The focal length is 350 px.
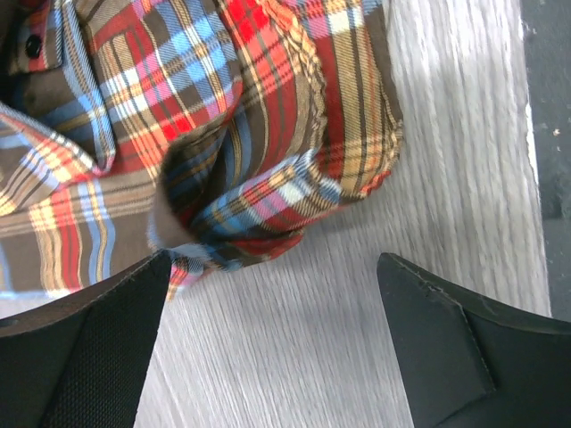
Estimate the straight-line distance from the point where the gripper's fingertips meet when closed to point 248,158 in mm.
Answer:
48

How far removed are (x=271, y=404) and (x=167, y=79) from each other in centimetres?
18.6

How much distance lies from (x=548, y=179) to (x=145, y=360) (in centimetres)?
15.2

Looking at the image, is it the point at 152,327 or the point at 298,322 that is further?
the point at 298,322

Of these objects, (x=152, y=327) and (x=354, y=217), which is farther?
(x=354, y=217)

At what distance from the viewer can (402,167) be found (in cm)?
13.8

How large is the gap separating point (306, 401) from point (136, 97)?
0.18m

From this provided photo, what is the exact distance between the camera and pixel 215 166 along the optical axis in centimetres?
16.6

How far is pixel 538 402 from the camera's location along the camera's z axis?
0.207 ft

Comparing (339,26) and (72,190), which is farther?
(72,190)

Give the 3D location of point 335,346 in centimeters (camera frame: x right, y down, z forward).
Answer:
(2.4, 6.5, 17.5)

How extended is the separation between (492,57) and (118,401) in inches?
6.25

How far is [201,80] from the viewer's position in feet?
0.52

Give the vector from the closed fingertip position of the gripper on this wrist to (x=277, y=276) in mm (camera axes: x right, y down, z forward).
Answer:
(-1, 13, 28)

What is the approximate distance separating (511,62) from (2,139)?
27.1 centimetres

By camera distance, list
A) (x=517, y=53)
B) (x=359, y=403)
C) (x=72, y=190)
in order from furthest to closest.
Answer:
(x=72, y=190), (x=359, y=403), (x=517, y=53)

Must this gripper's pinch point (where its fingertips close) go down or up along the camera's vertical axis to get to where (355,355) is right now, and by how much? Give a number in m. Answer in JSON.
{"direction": "down", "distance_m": 0.050}

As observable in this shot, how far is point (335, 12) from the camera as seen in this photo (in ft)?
0.43

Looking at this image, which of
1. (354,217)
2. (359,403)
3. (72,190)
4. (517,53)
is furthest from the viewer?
(72,190)

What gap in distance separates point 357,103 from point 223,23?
67 mm

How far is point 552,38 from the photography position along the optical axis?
0.11 metres

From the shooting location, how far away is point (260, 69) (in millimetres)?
147

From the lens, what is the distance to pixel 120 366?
0.330 ft

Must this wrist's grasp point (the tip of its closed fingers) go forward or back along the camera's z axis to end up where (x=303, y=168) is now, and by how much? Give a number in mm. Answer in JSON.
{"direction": "back", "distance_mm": 36}

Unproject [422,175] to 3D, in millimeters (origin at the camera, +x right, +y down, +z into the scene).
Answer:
(53, -16, 136)

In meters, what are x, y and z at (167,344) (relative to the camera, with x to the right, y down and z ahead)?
(-0.079, 0.085, 0.230)

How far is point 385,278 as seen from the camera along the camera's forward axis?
0.14 metres
